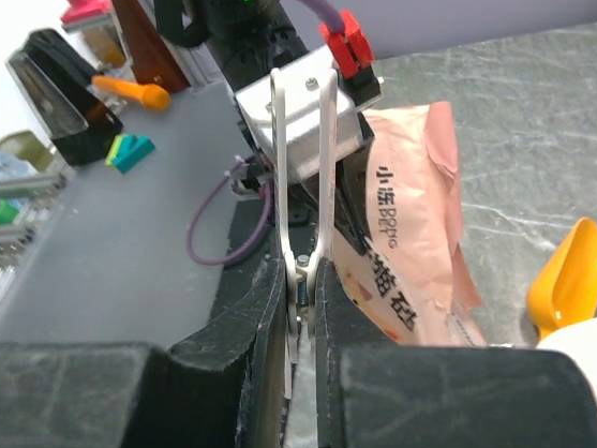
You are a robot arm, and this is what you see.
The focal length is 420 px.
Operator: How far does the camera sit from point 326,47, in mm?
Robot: 188 mm.
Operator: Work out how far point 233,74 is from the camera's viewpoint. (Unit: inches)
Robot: 10 in.
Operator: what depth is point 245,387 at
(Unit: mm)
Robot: 67 mm.
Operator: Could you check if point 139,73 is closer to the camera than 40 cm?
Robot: No.
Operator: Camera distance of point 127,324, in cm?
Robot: 55 cm.
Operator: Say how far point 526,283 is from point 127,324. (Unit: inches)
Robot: 19 in.
